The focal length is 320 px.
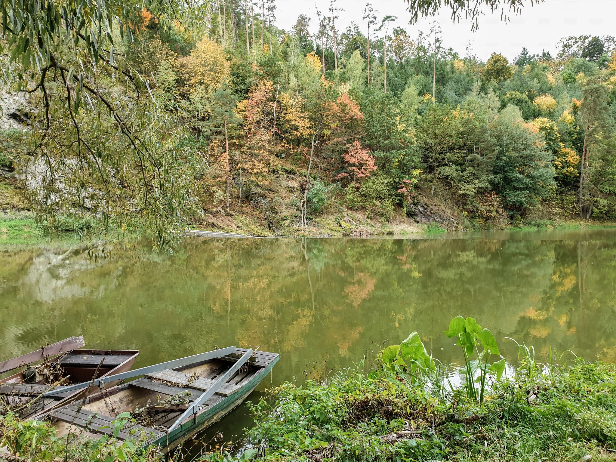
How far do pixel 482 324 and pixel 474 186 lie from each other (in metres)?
22.6

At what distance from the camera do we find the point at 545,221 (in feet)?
91.5

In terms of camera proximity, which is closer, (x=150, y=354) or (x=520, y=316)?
(x=150, y=354)

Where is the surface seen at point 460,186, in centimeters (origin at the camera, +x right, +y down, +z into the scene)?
(1237, -364, 2631)

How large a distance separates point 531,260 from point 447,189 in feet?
51.1

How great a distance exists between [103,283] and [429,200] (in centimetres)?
2394

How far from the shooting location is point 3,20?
5.52ft

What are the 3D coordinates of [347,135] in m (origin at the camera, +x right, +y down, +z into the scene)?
(2.84, -6.94, 23.52)

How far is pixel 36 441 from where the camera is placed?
201 cm

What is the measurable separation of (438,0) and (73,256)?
14332 mm

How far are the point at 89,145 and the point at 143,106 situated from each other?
73 centimetres

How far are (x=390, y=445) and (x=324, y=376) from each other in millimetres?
2211

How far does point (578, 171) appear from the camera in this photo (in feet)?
99.3

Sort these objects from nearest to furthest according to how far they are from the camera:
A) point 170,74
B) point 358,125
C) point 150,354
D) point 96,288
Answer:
point 150,354 < point 96,288 < point 170,74 < point 358,125

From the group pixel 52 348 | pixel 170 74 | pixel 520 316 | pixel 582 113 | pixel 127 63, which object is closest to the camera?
pixel 127 63

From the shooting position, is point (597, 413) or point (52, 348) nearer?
point (597, 413)

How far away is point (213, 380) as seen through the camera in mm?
4035

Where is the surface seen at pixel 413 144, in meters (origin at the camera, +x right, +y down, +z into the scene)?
(8.05, -6.56, 24.72)

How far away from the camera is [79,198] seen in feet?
12.8

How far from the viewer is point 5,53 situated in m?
3.26

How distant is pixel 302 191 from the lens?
2211cm

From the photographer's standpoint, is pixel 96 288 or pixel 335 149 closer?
pixel 96 288

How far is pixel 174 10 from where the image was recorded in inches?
134
